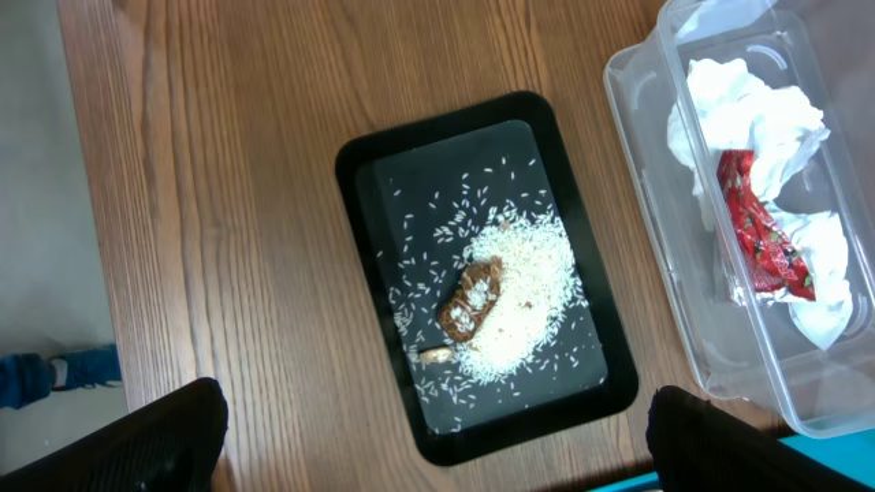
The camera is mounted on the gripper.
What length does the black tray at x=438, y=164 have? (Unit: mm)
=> close to 289 mm
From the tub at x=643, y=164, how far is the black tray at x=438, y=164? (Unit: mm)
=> That's roughly 185 mm.
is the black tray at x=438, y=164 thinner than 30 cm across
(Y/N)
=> Y.
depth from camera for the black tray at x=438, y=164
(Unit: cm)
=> 39.9 cm or so.
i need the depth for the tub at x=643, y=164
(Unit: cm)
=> Looks like 40.0 cm.
